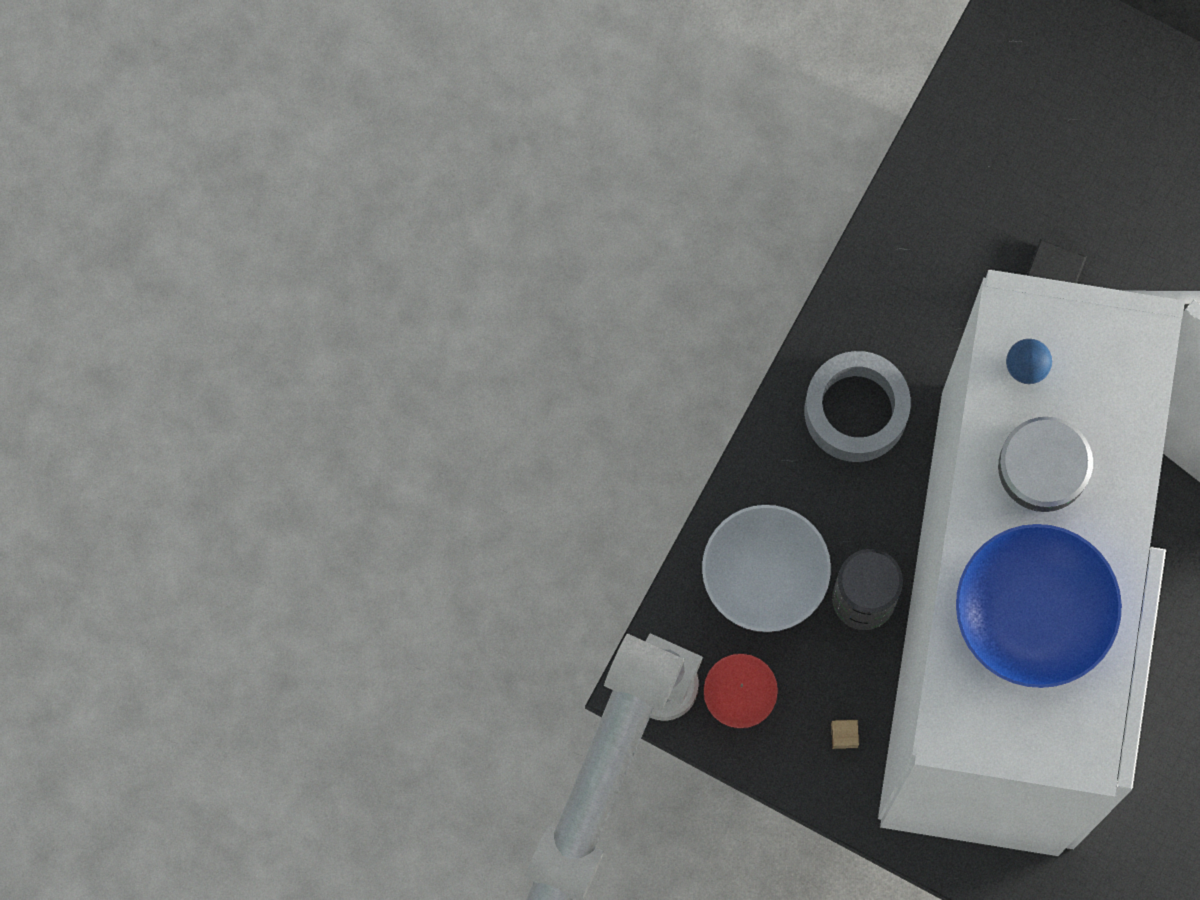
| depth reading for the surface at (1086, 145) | 4.71 meters |
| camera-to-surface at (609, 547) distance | 5.51 meters |
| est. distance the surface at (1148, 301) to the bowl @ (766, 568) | 0.64 meters |
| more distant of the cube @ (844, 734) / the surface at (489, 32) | the surface at (489, 32) |
